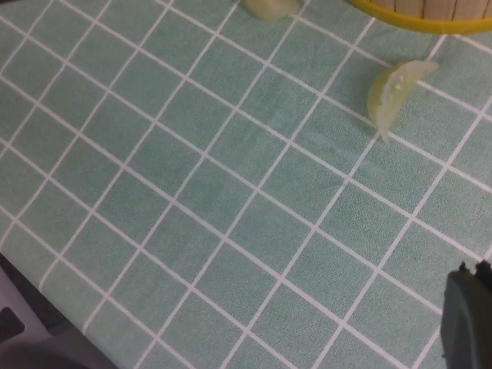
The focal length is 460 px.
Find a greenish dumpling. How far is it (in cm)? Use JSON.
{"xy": [391, 95], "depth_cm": 28.7}
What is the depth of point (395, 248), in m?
0.293
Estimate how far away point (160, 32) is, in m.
0.363
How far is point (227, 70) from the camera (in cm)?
34.3
